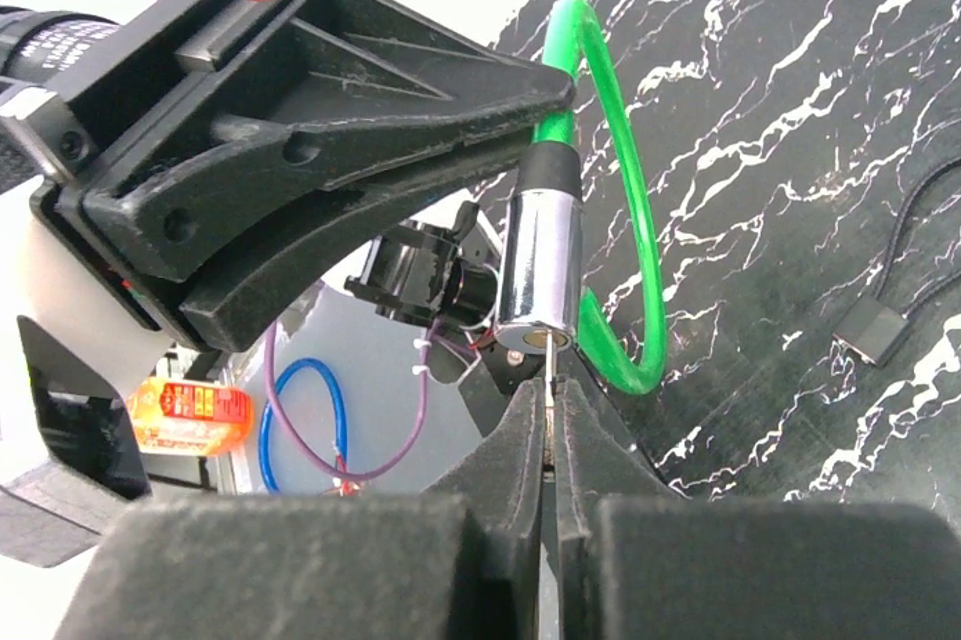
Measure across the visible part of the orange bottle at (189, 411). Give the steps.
Physical size ~ 9.6 cm
Edge pixels: (187, 453), (191, 382)
Size in the image = sqrt((191 - 187)**2 + (453 - 382)**2) = 71 px
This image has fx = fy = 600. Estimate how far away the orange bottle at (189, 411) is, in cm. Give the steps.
Distance from the camera = focal length * physical size / size in the image = 600 * 9.6 / 71 = 81.1 cm
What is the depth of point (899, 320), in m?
0.342
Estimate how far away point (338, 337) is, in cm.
75.1
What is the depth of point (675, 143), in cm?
49.3
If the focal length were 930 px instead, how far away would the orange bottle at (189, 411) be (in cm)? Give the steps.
Distance from the camera = focal length * physical size / size in the image = 930 * 9.6 / 71 = 125.7 cm
